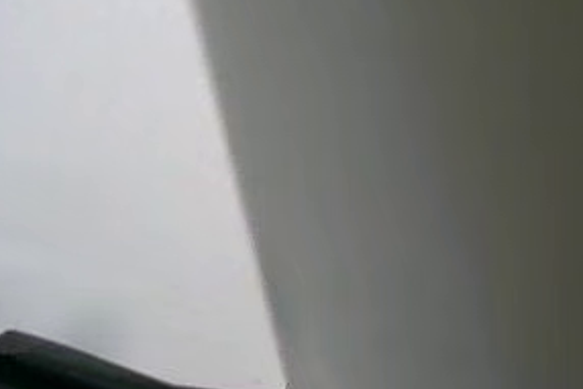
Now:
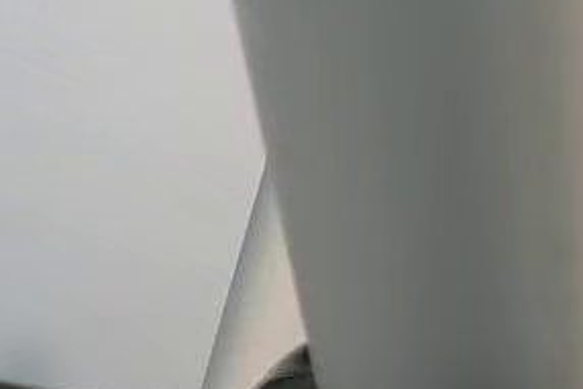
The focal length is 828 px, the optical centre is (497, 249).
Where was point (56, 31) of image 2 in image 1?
[183, 17]
